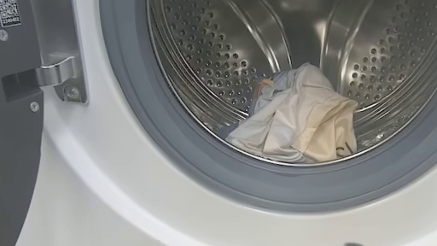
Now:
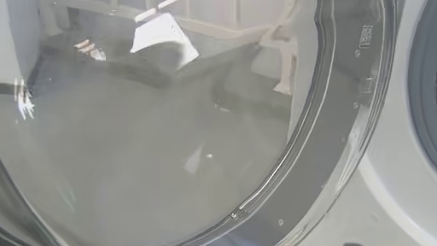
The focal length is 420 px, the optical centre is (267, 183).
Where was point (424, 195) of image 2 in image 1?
[177, 199]
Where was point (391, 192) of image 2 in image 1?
[139, 203]
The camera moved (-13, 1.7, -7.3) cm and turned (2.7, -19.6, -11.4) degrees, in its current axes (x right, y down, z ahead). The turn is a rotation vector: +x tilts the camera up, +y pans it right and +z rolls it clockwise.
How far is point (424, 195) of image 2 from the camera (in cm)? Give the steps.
Match in image 1: (177, 199)
Lens distortion: small
Without the rotation = (177, 199) rotated by (-2.7, 19.6, 11.4) degrees = (318, 215)
Parallax in x = 318 - 424 = -106 px
Pixels from centre = 318 - 267 = 51 px
Depth = (focal length · move right - pixels from centre · move ahead) / parallax = (420 · (-13) - 51 · (-7.3)) / (-106) = (-5460 - (-372.3)) / (-106) = -5087.7 / (-106) = 48.0 cm
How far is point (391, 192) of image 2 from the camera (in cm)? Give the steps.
Match in image 1: (139, 203)
Lens distortion: small
Without the rotation = (139, 203) rotated by (-2.7, 19.6, 11.4) degrees = (282, 211)
Parallax in x = 282 - 391 = -109 px
Pixels from centre = 282 - 267 = 15 px
Depth = (focal length · move right - pixels from centre · move ahead) / parallax = (420 · (-13) - 15 · (-7.3)) / (-109) = (-5460 - (-109.5)) / (-109) = -5350.5 / (-109) = 49.1 cm
